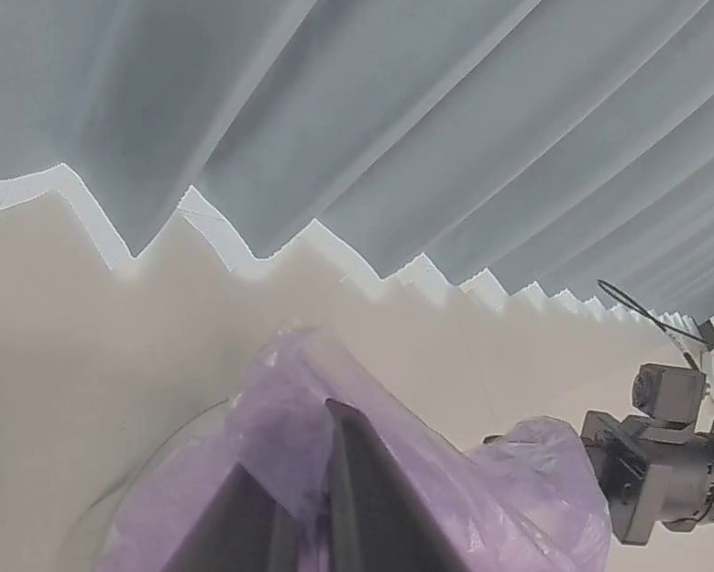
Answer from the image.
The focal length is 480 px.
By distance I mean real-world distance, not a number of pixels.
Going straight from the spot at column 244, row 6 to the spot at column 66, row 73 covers 7 inches.
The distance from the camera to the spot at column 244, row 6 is 11 inches.
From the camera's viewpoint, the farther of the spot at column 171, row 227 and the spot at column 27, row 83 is the spot at column 171, row 227.
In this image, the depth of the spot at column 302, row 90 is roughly 18 inches.
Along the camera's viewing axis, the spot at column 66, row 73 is 13 inches out.
